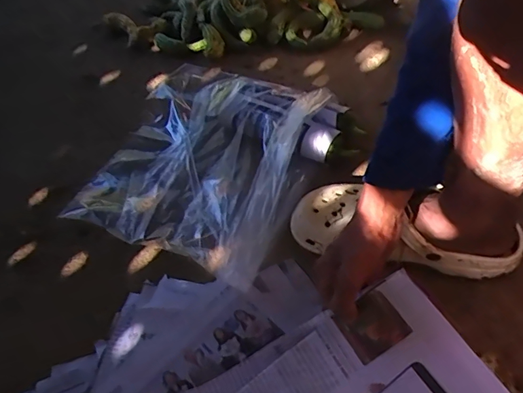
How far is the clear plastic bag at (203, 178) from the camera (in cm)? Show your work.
Edges: (326, 90), (217, 278)
Physical size ≈ 32.0 cm
Size in pixels = √((326 - 217)² + (278 - 90)²) = 217 px
Focal length ≈ 440 px
Depth = focal length · physical size / size in pixels = 440 · 32.0 / 217 = 64.9 cm
